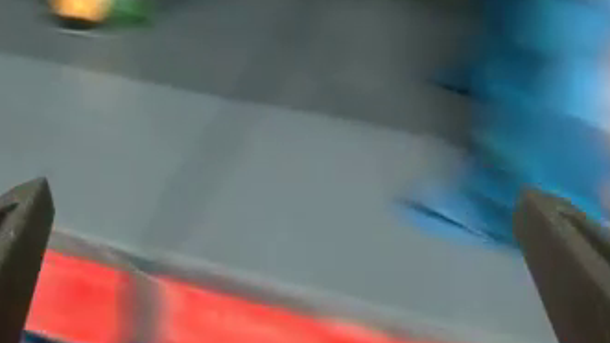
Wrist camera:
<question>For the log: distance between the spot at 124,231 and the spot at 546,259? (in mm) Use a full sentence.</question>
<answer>In the real scene, the spot at 124,231 and the spot at 546,259 are separated by 198 millimetres, point to point.</answer>
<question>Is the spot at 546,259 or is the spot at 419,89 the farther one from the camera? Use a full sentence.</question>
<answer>Looking at the spot at 546,259 and the spot at 419,89, the one further back is the spot at 419,89.</answer>
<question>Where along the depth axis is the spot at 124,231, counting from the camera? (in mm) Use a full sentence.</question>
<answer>The depth of the spot at 124,231 is 267 millimetres.</answer>
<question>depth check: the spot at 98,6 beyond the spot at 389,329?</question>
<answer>yep</answer>
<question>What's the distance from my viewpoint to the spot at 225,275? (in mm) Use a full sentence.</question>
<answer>From the lens, the spot at 225,275 is about 256 millimetres away.</answer>
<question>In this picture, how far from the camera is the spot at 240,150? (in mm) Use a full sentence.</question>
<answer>The camera sees the spot at 240,150 at a depth of 319 millimetres.</answer>
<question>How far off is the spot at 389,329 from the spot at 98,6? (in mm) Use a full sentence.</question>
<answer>The vector from the spot at 98,6 to the spot at 389,329 has a length of 287 millimetres.</answer>
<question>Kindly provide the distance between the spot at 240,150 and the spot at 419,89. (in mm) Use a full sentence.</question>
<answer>Between the spot at 240,150 and the spot at 419,89, the distance is 124 millimetres.</answer>
